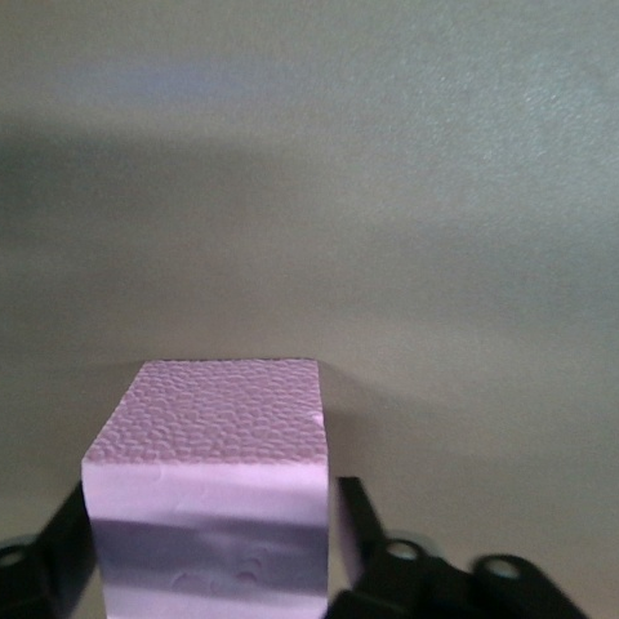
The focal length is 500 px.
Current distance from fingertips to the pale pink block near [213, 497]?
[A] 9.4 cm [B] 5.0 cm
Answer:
B
